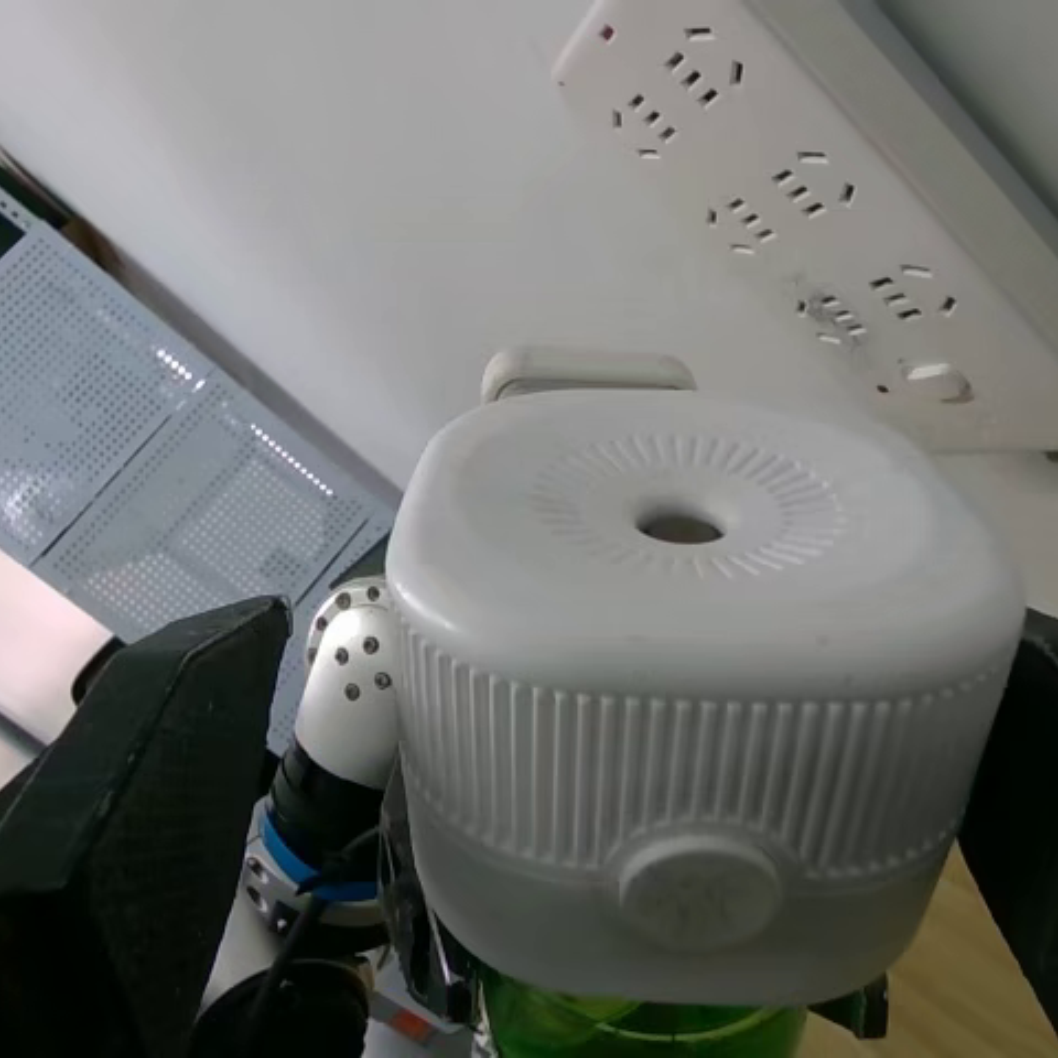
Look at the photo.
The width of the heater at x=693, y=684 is 5.2 cm.
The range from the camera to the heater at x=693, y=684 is 6.6 cm.
